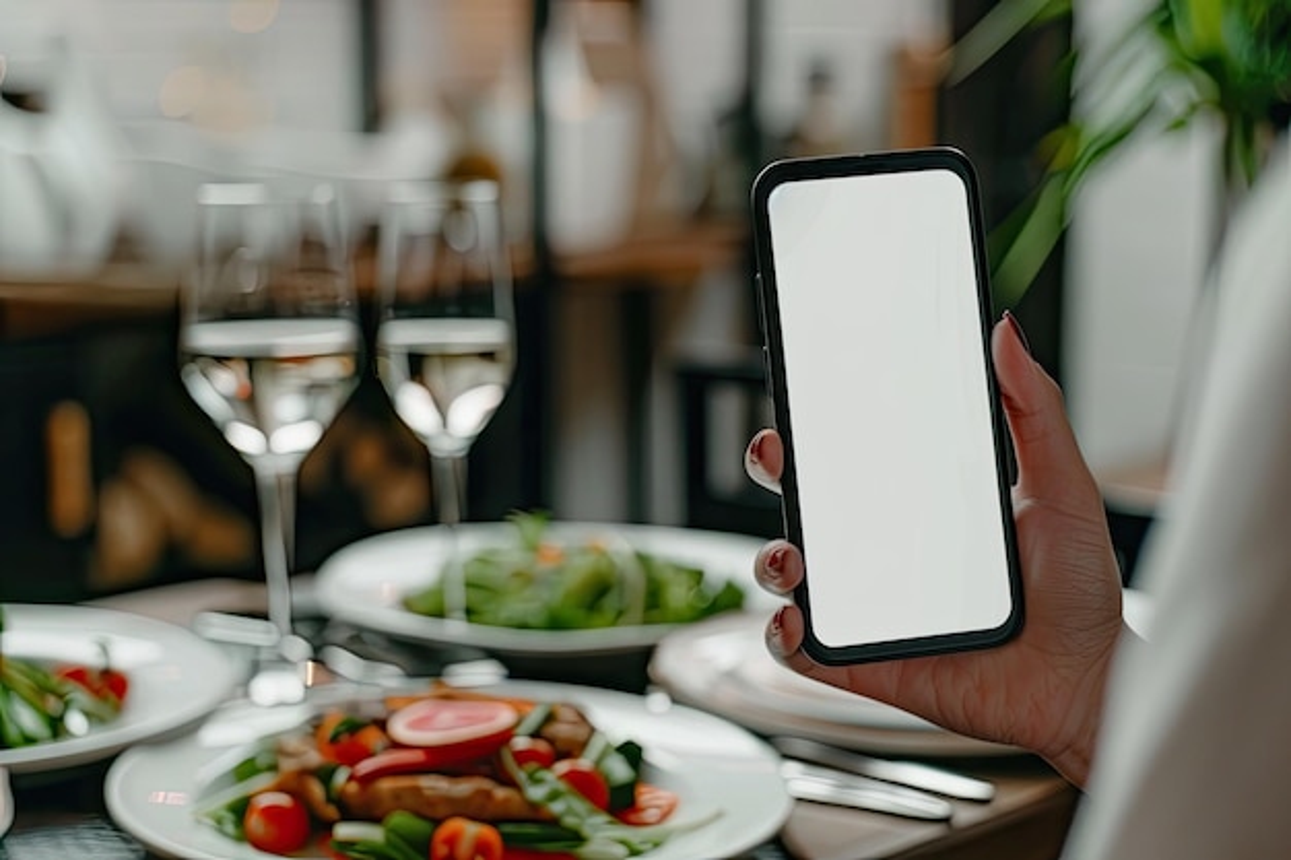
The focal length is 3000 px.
[request] Tell me the distance from the viewpoint to the grilled meat slice at x=438, y=799. Answer in inches. Digits only.
[reply] 43.8
[request] which of the wine glass at x=271, y=357 and the surface at x=825, y=485 does the camera see from farther away
[reply] wine glass at x=271, y=357
[request] Relative to the camera, is the surface at x=1285, y=252 nearer than the knife at x=887, y=770?
[reply] yes
[request] the depth at the white plate at x=807, y=702? Answer in inches. Digits only.
[reply] 49.3
